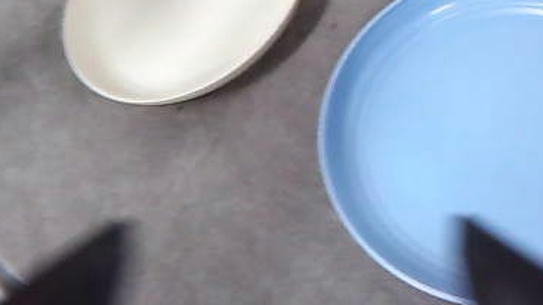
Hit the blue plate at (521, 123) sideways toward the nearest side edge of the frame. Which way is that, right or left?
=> right
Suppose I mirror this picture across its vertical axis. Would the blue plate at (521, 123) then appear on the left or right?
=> left
